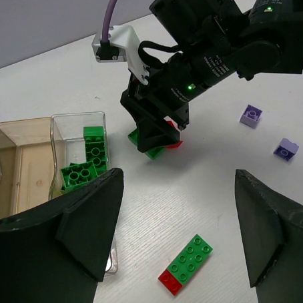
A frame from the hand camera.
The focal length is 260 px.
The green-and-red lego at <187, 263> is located 0.25 metres from the end effector's fingertips.
